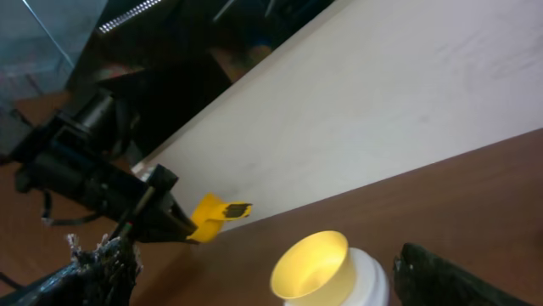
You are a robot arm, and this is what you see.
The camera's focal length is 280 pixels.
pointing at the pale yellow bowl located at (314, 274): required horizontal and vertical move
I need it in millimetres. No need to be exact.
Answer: Move the gripper 66 mm right and 267 mm down.
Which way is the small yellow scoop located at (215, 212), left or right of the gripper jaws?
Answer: Going by the photo, left.
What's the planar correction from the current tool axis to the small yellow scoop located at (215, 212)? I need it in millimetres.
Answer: The in-plane displacement from the gripper axis to the small yellow scoop located at (215, 212) amounts to 65 mm left and 130 mm down.
